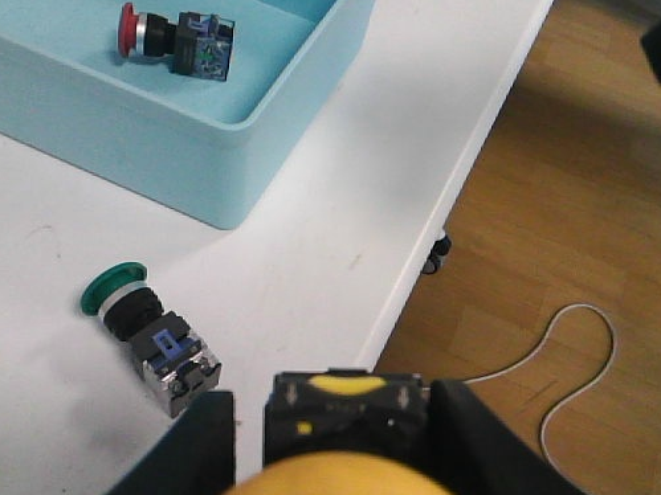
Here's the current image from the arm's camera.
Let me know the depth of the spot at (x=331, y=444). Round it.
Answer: 0.10 m
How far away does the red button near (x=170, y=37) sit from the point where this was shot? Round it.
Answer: 0.45 m
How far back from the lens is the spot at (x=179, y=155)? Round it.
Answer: 0.36 m
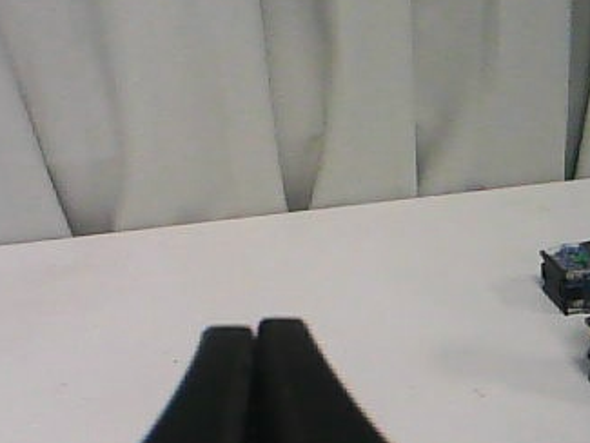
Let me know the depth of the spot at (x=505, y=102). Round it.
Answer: 0.66 m
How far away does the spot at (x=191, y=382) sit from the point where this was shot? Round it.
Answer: 0.10 m
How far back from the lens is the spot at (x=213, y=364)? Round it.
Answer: 0.11 m
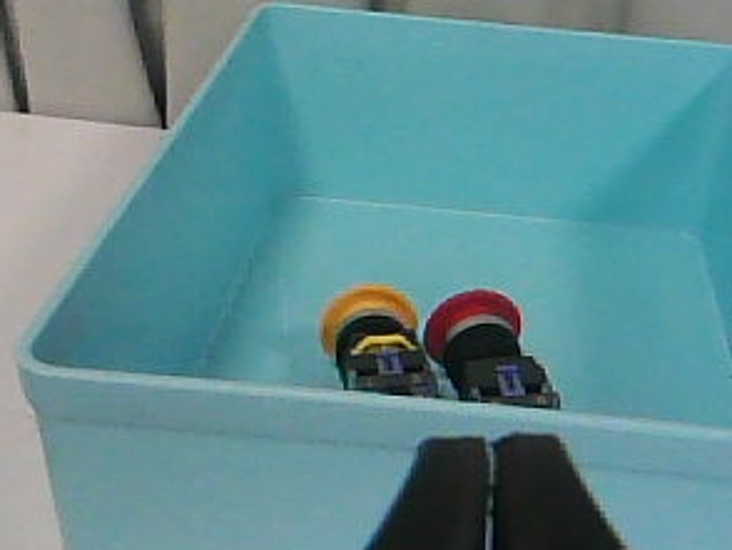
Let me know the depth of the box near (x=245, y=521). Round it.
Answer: 0.35 m
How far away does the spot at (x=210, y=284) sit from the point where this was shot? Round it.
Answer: 0.52 m
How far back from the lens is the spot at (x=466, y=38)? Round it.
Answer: 0.58 m
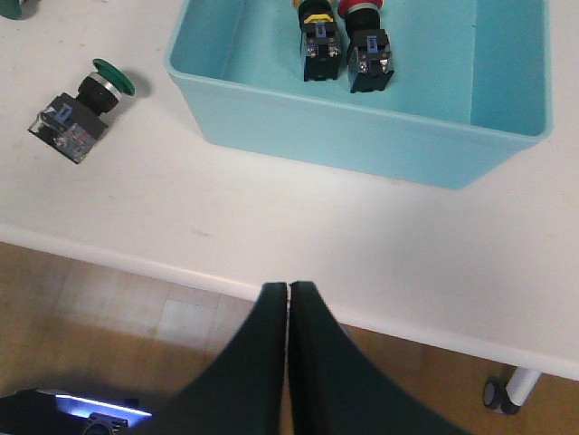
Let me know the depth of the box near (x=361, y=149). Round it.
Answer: 0.34 m
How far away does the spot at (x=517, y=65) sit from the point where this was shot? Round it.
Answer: 0.33 m
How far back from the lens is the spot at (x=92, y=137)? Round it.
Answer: 0.37 m
